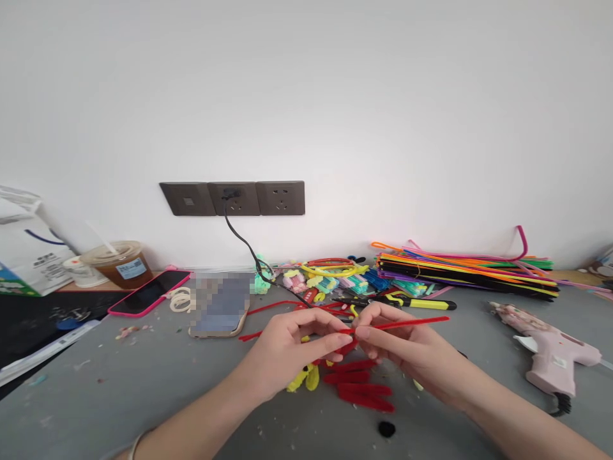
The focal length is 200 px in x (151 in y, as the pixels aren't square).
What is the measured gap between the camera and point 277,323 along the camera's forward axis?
0.689 feet

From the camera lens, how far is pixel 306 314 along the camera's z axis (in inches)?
8.61

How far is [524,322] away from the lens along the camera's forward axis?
11.59 inches

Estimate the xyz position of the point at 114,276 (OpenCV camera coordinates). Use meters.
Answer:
(-0.397, 0.127, 0.400)

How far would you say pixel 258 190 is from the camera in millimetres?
349

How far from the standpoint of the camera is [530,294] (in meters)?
0.357

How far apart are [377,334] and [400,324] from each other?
0.109 ft

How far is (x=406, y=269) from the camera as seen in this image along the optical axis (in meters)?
0.348

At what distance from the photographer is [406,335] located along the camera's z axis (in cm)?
22.1

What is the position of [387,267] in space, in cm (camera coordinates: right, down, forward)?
(13.8, 8.4, 34.5)

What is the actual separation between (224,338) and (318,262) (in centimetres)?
24.3

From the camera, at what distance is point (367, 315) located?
0.739ft

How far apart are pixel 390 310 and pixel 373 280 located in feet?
0.502

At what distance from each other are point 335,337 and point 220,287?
0.279 m

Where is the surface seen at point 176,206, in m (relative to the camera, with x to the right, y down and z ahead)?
(-0.241, -0.059, 0.364)

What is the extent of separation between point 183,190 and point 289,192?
19.0 centimetres

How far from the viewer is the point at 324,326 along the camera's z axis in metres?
0.233
